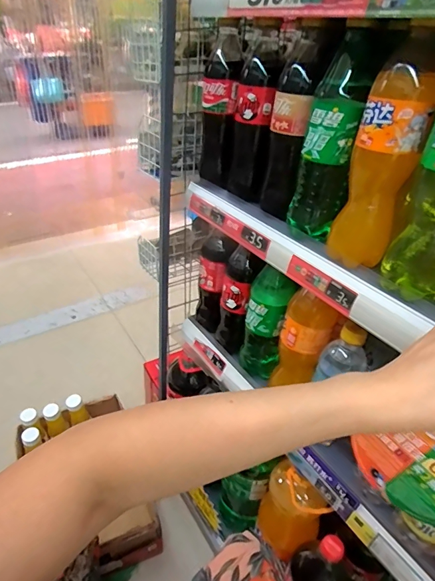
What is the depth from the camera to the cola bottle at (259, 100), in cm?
55.1
